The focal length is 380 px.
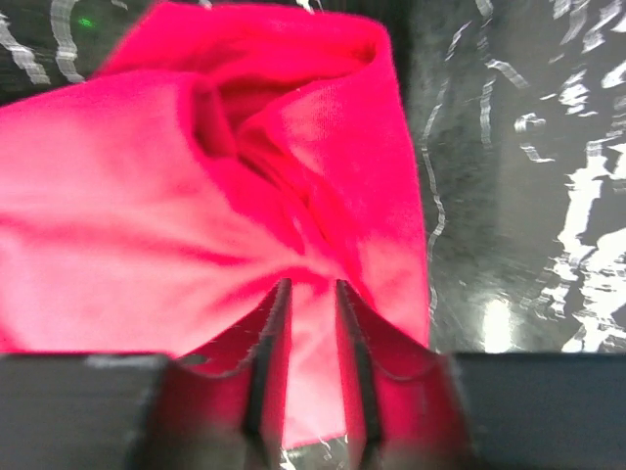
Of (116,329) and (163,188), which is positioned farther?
(116,329)

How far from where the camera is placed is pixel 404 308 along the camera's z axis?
0.593ft

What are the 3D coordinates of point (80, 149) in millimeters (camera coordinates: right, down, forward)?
(-75, -28, 120)

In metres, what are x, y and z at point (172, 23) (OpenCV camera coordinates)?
(-0.050, -0.074, 0.130)

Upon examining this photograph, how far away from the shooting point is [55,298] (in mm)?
170

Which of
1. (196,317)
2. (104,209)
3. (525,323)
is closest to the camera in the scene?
(104,209)

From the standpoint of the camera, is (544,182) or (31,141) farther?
(544,182)

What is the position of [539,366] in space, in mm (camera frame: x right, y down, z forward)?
(20, 11, 34)

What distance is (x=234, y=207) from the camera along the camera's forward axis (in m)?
0.126

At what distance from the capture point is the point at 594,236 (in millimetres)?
169

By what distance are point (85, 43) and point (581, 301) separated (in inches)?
9.58

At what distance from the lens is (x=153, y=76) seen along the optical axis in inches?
4.42

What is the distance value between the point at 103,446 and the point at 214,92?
0.108 metres

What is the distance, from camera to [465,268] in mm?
180

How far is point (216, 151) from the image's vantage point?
0.413 feet

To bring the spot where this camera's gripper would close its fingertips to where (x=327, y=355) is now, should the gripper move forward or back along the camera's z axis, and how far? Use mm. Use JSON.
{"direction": "forward", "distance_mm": 32}

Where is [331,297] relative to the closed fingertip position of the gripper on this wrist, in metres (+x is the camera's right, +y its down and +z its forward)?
(0.008, 0.006, 0.019)

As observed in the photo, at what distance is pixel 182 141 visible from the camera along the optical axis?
0.354 feet

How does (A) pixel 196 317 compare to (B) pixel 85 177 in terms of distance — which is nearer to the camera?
(B) pixel 85 177

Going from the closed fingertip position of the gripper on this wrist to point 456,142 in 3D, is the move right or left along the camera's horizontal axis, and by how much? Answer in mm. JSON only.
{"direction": "right", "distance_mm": 57}

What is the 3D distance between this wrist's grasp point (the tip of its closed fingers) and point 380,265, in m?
0.037

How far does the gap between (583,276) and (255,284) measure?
0.154m

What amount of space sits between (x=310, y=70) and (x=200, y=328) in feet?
0.392

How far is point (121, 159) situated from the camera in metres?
0.117

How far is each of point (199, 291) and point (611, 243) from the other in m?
0.185

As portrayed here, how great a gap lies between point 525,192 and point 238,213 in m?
0.119

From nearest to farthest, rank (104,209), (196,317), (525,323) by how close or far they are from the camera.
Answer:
(104,209)
(196,317)
(525,323)
